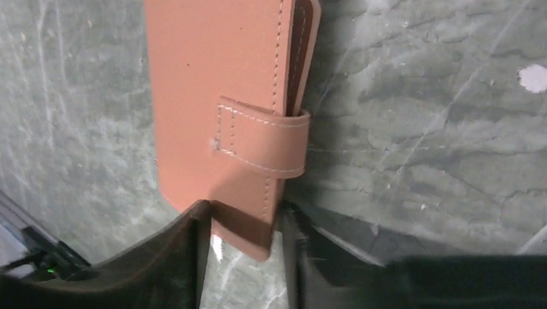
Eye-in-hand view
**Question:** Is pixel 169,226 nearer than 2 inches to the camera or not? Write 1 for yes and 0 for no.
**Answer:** 0

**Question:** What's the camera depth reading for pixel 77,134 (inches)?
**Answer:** 10.3 inches

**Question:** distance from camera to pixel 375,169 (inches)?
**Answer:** 4.9 inches

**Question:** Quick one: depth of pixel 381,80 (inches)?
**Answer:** 4.5 inches

